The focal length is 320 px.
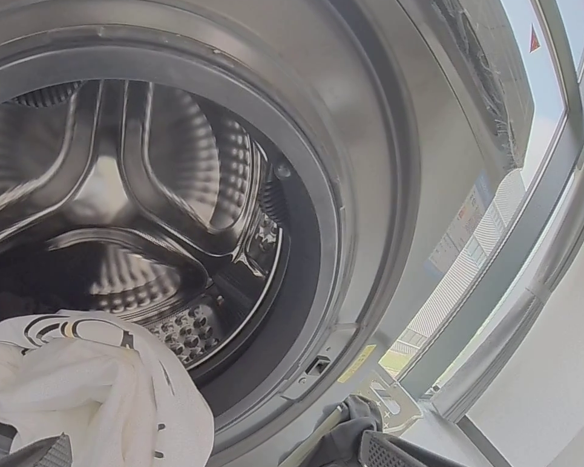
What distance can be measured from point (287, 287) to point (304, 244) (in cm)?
5.2

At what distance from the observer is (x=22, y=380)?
16.1 centimetres

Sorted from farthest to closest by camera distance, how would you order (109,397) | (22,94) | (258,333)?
(258,333)
(109,397)
(22,94)

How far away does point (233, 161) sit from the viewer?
1.341 feet

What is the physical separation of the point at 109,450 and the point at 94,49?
0.22 m

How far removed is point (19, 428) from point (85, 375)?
0.283 ft

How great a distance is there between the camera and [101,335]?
182 mm

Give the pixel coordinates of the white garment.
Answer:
[106, 434]

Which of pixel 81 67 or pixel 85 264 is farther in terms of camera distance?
pixel 85 264

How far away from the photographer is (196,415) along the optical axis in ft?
0.60

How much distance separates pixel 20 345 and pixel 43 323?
41 mm

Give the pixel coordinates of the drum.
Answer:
(100, 180)

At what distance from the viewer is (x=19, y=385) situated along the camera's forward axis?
157 millimetres

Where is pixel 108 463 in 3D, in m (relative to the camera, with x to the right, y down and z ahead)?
(-0.102, 0.135, 0.133)

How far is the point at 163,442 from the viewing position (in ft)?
0.52

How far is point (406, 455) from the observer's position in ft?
0.24

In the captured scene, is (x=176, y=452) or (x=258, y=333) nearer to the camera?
(x=176, y=452)

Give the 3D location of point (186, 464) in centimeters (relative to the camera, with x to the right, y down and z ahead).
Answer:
(-6.2, 14.9, 16.1)

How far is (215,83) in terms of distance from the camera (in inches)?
5.98
